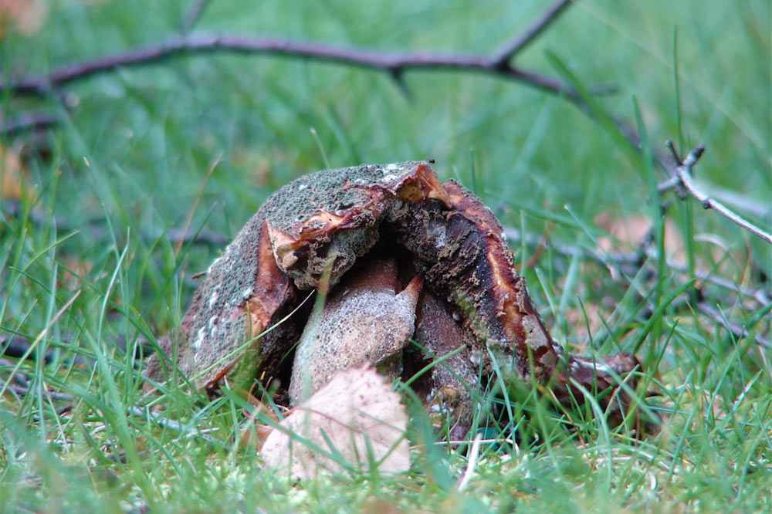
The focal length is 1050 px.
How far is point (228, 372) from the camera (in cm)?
28.8
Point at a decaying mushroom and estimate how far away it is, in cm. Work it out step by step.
Position in the image: (376, 295)
Opposite edges: (206, 276), (635, 360)
Span in the image = √((635 − 206)² + (360 − 276)²) = 437 px
Actual span ≈ 12.0 cm
Depth = focal length × actual span ÷ span in the image = 1050 × 12.0 ÷ 437 = 28.8 cm
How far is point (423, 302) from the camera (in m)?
0.297
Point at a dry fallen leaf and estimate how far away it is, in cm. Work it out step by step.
Position in the image: (343, 427)
Opposite edges: (260, 452), (404, 409)
Span in the image = √((404 − 260)² + (452 − 409)²) = 150 px
Actual span ≈ 3.8 cm
Depth = focal length × actual span ÷ span in the image = 1050 × 3.8 ÷ 150 = 26.6 cm
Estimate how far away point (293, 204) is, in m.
0.286
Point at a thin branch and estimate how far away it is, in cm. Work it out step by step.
Position in the image: (471, 462)
Opposite edges: (462, 492), (481, 432)
Span in the image = √((481 − 462)² + (492 − 432)²) = 63 px
Actual span ≈ 1.6 cm
Depth = focal length × actual span ÷ span in the image = 1050 × 1.6 ÷ 63 = 26.7 cm
